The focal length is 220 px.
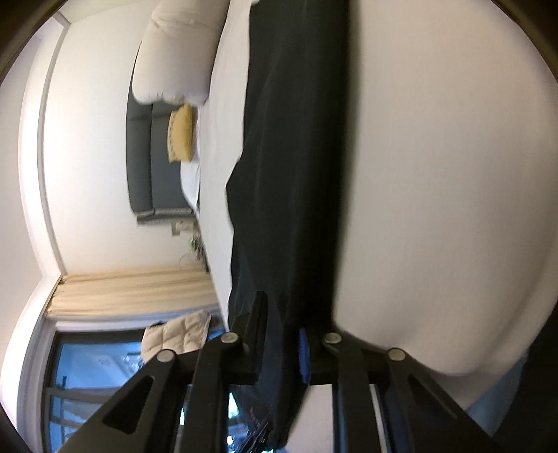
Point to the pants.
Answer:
[293, 156]

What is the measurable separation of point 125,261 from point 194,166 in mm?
1482

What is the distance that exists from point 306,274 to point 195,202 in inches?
59.49

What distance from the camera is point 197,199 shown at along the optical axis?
1433mm

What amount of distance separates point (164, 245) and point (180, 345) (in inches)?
50.21

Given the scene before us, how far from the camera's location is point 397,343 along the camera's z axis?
0.072m

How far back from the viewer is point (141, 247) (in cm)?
197.9

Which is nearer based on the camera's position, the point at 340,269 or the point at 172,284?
the point at 340,269

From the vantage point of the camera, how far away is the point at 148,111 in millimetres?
1370

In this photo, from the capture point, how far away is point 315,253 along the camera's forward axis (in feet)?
0.341

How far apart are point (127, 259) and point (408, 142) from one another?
2.572 m

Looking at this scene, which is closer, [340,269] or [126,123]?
[340,269]

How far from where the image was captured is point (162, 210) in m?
1.839

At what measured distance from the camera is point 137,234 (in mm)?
1918

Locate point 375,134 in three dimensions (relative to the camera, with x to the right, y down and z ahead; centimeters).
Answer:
(3.9, -4.4, 7.4)

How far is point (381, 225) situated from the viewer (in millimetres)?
80

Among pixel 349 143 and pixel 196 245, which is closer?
pixel 349 143

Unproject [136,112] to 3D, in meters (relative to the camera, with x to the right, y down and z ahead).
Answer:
(-1.276, -1.151, 1.337)

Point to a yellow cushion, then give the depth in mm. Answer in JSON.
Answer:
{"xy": [181, 132], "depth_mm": 1167}

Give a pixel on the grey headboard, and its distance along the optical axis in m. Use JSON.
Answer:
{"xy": [153, 167], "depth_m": 1.618}
